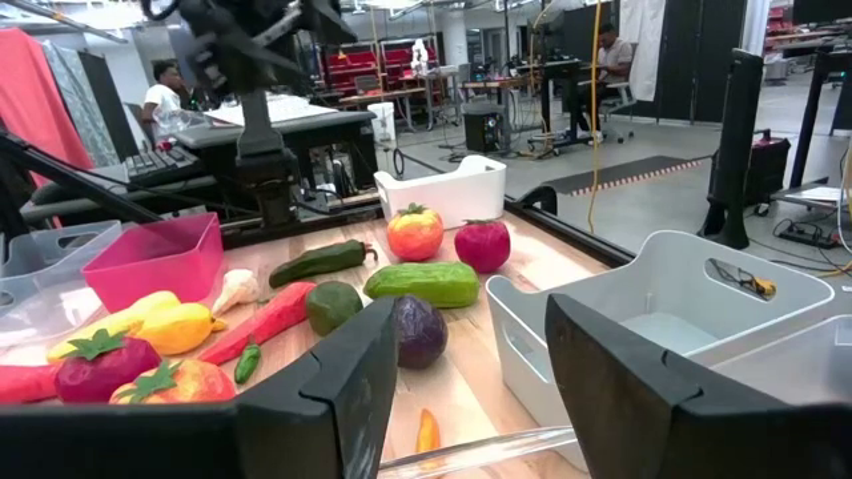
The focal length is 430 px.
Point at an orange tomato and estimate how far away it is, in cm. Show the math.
Pixel: (416, 226)
Opposite edges: (388, 232), (442, 232)
Size in the image = 442 - 388 = 54 px
Physical size ~ 7.0 cm
Depth = focal length * physical size / size in the image = 430 * 7.0 / 54 = 55.7 cm
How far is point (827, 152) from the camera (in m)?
3.406
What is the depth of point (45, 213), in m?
0.876
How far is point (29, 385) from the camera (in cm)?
37.1
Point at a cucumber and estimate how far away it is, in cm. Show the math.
Pixel: (338, 257)
Opposite edges: (271, 275), (370, 248)
Size in the image = sqrt((370 - 271)**2 + (275 - 248)**2) = 103 px
Physical size ~ 13.0 cm
Depth = focal length * physical size / size in the image = 430 * 13.0 / 103 = 54.3 cm
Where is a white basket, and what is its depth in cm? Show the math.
Pixel: (462, 193)
Opposite edges: (382, 206), (504, 184)
Size in the image = sqrt((504 - 382)**2 + (206 - 184)**2) = 124 px
Physical size ~ 19.2 cm
Depth = focal length * physical size / size in the image = 430 * 19.2 / 124 = 66.6 cm
